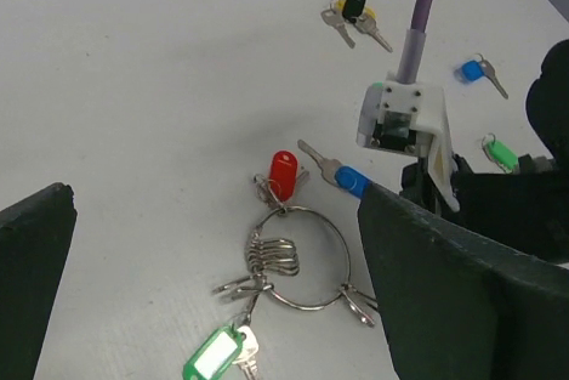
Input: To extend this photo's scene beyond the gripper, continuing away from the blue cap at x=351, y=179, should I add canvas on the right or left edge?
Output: Left
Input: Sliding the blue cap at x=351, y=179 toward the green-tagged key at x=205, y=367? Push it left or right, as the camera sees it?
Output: Left
